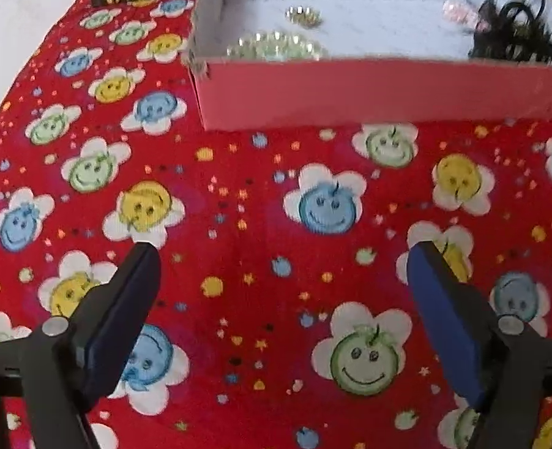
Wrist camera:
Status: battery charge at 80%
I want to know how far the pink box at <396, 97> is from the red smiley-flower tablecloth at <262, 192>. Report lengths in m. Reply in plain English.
The actual distance between the pink box at <396, 97> and the red smiley-flower tablecloth at <262, 192> is close to 0.085 metres.
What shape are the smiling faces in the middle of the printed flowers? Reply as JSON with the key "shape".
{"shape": "round"}
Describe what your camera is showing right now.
Your two dark gripper fingers are open above a red cloth printed with smiling flowers, with a shallow pink box holding some small items at the top.
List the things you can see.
Patterned cloth, open pink box, beaded items, black item, gripper fingers
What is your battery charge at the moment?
80%
